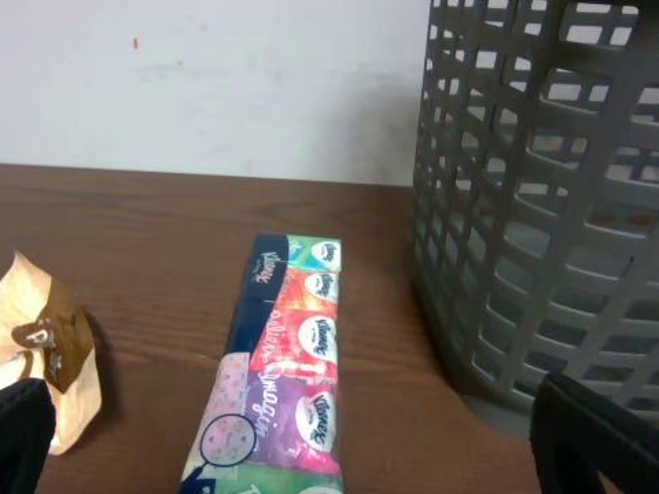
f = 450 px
**Question:** Hey, is the hand aimed at the pack to within about 4 cm?
A. No
B. Yes
**Answer:** A. No

**Question:** Could you estimate how far the beige bag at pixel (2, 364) is from the fingertips of the gripper?
A. 13.2 cm
B. 24.6 cm
**Answer:** B. 24.6 cm

**Question:** distance from camera to the pack?
A. 62.6 cm
B. 15.6 cm
C. 24.7 cm
D. 39.4 cm
**Answer:** C. 24.7 cm

